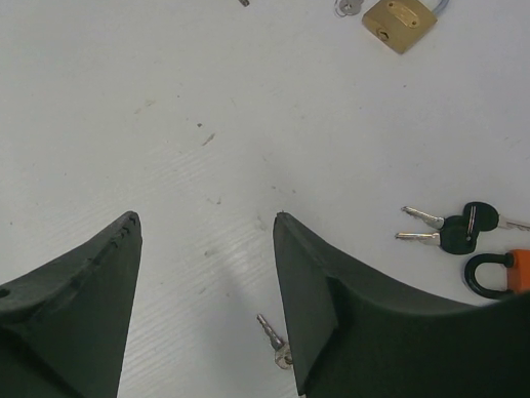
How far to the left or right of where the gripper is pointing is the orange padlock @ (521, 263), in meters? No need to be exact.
I'd say 0.22 meters right.
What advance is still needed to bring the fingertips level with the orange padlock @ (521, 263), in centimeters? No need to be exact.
About 5 centimeters.
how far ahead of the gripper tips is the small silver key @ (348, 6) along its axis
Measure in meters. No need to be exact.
0.27 meters in the pointing direction.
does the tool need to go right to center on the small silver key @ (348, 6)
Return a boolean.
true
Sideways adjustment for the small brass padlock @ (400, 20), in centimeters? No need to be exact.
Roughly 16 centimeters right for the small brass padlock @ (400, 20).
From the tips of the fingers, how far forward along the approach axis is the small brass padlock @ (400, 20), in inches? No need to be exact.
About 9 inches, forward only.
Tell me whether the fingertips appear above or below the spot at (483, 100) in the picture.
In the picture, the fingertips are below the spot at (483, 100).
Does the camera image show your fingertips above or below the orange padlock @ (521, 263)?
The fingertips appear above the orange padlock @ (521, 263) in the camera image.
